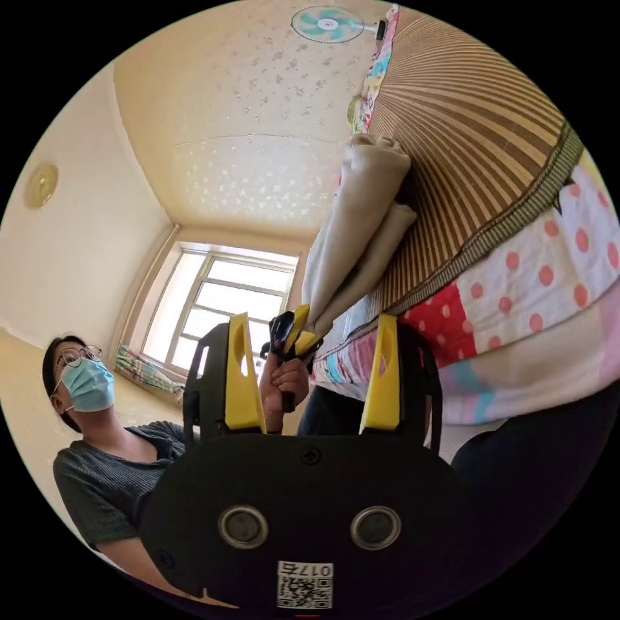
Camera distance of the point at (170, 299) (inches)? 97.6
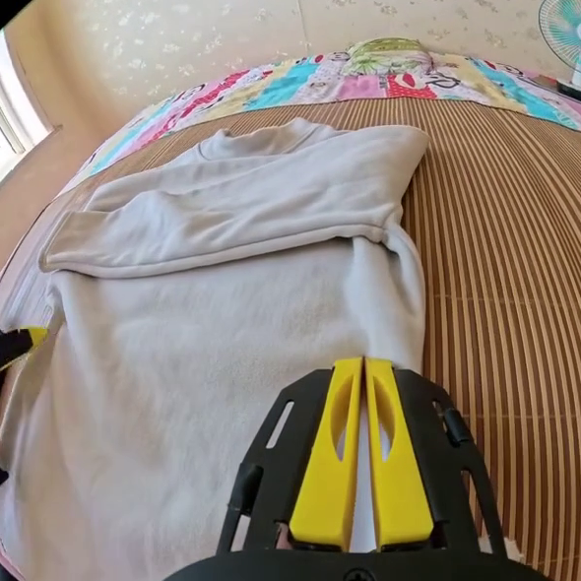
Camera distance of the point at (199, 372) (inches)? 7.4
